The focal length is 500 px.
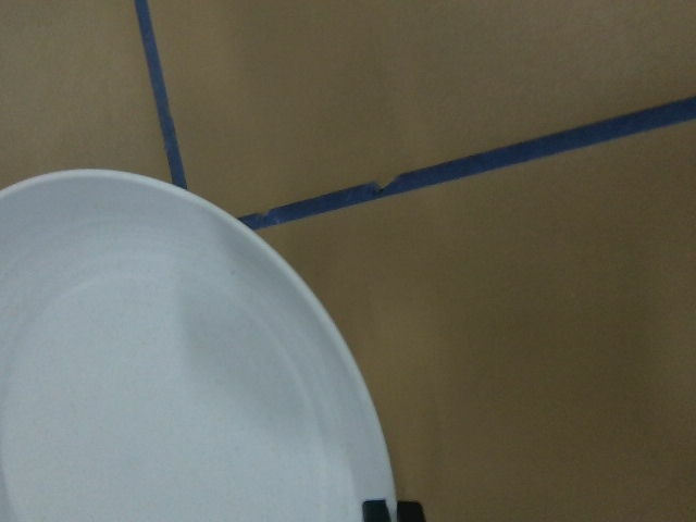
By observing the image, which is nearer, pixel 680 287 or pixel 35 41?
pixel 680 287

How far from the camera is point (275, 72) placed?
0.296 metres

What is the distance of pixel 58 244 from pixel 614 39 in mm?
256

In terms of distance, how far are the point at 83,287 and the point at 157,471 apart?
75 mm

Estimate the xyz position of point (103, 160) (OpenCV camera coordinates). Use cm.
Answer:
(-16.8, -6.8, 34.4)

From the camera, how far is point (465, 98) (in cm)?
25.9

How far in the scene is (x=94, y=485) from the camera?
19.5 centimetres

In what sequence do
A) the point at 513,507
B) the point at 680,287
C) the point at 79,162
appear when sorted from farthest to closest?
the point at 79,162, the point at 513,507, the point at 680,287

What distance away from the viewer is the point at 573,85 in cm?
24.1

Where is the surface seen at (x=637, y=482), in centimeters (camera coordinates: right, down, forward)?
(13.8, 10.7, 23.9)

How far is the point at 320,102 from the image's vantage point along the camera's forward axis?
0.287 metres

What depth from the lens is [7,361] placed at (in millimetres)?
202

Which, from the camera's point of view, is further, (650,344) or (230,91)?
(230,91)

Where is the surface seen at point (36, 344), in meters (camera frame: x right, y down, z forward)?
(-0.125, 0.034, 0.200)

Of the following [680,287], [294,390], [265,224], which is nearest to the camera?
[294,390]

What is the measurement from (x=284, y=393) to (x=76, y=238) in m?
0.096

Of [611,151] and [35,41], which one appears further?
[35,41]

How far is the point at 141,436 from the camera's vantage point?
7.48 inches

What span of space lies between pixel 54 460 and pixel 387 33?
25.6 cm

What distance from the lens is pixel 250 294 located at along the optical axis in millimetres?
182

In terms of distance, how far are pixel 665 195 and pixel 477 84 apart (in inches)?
4.04

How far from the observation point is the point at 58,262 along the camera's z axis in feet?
0.629

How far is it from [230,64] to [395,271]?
6.40 inches
